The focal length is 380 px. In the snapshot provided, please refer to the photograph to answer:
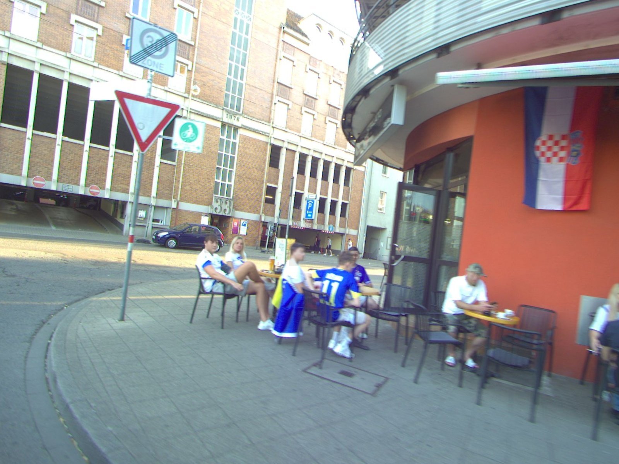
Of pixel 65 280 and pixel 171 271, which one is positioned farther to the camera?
pixel 171 271

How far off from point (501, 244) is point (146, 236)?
816 inches

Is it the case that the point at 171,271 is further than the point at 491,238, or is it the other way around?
the point at 171,271

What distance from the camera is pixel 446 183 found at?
6.89 meters

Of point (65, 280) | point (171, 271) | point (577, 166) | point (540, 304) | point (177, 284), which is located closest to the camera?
point (577, 166)

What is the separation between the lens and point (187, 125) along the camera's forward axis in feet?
17.1

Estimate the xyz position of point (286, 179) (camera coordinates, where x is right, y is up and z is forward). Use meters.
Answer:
(-1.83, 4.07, 30.93)

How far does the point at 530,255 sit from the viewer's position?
520 centimetres

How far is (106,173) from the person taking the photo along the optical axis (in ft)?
75.5

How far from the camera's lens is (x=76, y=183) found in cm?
2209

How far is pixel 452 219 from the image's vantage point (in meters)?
6.83

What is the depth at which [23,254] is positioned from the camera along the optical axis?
1039 centimetres

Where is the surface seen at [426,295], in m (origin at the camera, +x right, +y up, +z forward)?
(2.15, -1.12, 6.94)

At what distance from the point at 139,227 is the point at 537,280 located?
2364cm

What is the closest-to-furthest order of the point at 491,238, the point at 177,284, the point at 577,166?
1. the point at 577,166
2. the point at 491,238
3. the point at 177,284

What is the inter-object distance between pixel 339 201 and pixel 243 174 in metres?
9.76

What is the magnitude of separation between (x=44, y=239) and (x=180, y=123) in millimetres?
14746

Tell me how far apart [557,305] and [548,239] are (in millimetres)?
846

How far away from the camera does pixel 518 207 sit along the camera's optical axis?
5.38 metres

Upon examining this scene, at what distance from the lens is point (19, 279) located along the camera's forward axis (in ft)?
24.2

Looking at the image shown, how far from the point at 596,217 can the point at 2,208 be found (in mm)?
31757

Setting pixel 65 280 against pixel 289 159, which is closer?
pixel 65 280

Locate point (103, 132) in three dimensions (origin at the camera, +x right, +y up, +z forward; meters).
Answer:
(-17.70, 8.22, 33.47)
